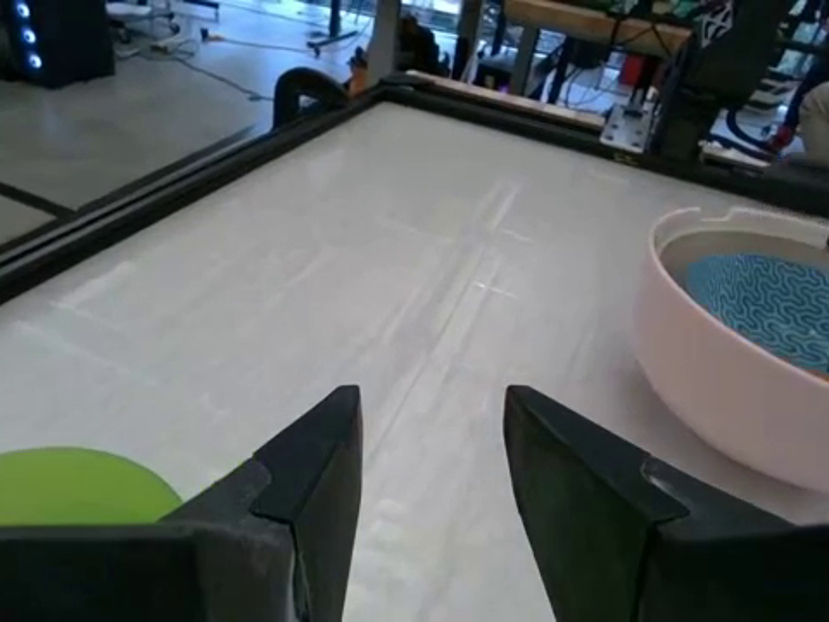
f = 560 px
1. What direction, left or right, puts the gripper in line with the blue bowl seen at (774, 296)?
Right
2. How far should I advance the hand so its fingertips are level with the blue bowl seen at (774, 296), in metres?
0.233 m
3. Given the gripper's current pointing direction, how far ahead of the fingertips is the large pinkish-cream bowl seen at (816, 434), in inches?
4.6 in
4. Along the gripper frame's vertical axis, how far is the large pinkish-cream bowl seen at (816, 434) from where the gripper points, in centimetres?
Down by 7.7 cm
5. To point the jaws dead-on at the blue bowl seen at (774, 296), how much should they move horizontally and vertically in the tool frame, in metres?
Right by 0.234 m; down by 0.051 m
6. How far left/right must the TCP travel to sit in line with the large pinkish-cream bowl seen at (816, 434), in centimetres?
Right by 18.2 cm
